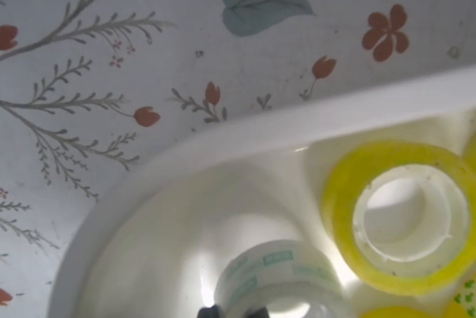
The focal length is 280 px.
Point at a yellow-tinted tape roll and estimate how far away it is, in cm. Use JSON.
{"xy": [376, 157], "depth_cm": 9.2}
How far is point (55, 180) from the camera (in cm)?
12.1
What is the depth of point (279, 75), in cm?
10.5
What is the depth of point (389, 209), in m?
0.11
